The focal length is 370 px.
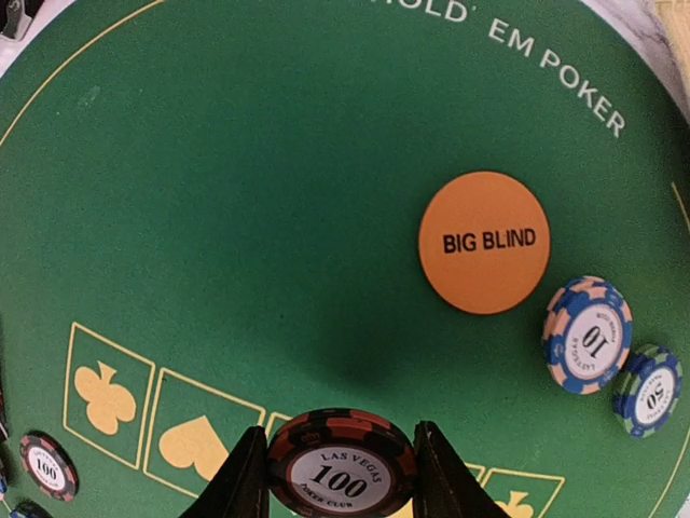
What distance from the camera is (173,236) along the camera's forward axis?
12.4 cm

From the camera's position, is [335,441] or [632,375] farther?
[632,375]

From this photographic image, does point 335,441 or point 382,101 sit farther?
point 382,101

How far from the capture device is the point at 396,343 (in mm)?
124

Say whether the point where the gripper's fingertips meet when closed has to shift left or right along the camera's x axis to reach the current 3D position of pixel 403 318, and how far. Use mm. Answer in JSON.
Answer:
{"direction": "right", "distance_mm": 22}

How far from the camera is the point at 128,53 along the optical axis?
0.12 metres

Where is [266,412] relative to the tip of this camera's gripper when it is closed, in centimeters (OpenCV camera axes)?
(-2.6, 0.5, 3.2)

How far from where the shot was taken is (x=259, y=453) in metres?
0.08

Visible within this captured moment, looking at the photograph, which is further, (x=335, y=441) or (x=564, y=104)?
(x=564, y=104)

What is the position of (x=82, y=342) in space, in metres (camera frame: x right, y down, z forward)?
(-0.105, 0.035, 0.126)

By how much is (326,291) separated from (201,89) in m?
0.09

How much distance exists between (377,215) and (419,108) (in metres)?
0.04

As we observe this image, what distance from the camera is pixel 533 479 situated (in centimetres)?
12.6

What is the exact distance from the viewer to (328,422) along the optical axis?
81 mm

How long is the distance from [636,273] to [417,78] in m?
0.12

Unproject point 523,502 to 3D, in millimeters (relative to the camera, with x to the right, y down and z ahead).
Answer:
(83, 109, 126)

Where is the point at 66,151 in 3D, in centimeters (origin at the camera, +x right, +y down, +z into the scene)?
(-11.3, -4.4, 12.4)

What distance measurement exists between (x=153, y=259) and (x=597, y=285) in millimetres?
162

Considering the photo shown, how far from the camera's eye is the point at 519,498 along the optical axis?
0.413 feet

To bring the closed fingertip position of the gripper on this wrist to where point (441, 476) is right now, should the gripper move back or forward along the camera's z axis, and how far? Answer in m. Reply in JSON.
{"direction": "back", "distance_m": 0.026}

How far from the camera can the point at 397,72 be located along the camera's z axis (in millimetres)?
121

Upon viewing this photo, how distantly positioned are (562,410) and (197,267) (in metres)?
0.15

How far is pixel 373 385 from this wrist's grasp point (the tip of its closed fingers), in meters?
0.03

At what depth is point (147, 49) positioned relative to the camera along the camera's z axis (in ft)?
0.40

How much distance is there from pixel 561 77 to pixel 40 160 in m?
0.22
